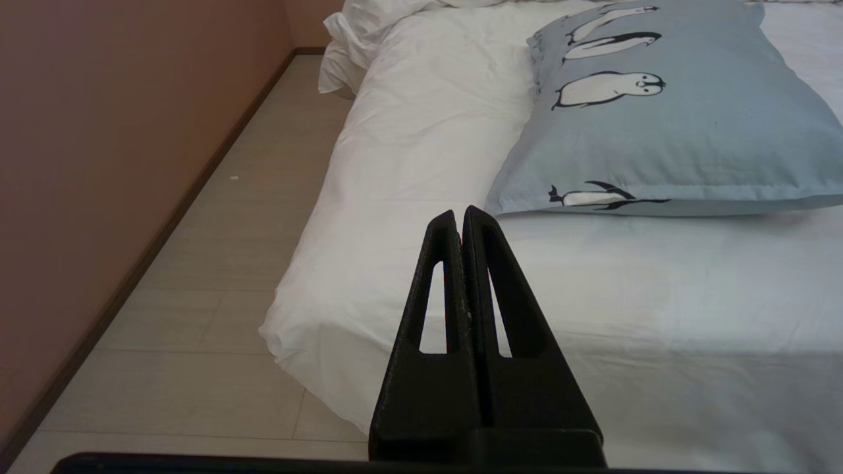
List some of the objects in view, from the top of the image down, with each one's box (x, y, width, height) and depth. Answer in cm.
- blue penguin pillow: [485, 0, 358, 216]; 42.9 cm
- white blanket: [261, 0, 582, 472]; 41.2 cm

